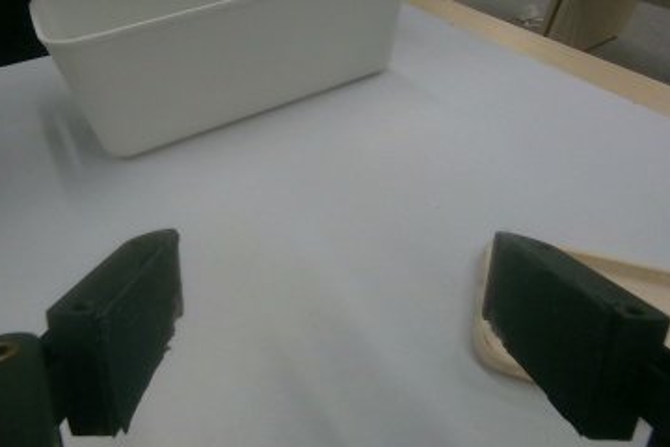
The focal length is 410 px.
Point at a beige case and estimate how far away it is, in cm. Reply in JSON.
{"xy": [639, 270], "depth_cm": 21.6}
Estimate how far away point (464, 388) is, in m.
0.185
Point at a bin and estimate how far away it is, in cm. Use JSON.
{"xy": [220, 56], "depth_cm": 28.3}
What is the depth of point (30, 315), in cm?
22.2
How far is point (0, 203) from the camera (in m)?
0.281
